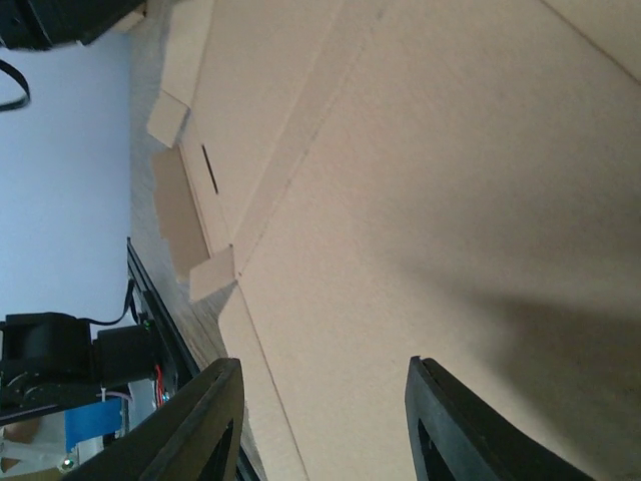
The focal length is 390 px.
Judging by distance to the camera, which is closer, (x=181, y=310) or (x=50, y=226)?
(x=181, y=310)

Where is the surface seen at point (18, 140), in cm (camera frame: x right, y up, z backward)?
(-44.7, 14.8, -57.5)

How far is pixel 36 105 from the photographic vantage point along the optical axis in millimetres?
575

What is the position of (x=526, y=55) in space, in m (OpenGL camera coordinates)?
(0.049, 0.044, -0.092)

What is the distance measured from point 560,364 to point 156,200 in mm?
292

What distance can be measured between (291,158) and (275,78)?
44 millimetres

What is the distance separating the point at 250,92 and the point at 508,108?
16.1cm

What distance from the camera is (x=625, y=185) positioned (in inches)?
3.04

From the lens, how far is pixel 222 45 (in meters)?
0.26

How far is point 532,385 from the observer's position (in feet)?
0.31

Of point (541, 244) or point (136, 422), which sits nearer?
point (541, 244)

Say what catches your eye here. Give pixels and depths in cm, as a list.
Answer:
- cardboard panel (421, 180): 12.1 cm

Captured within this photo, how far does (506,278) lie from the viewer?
9.9 centimetres

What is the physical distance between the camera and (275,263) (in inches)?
8.14

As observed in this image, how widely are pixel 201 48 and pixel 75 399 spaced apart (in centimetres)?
35.7

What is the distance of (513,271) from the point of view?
97mm

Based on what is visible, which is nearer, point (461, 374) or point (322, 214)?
point (461, 374)

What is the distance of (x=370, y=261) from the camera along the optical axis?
0.14 meters
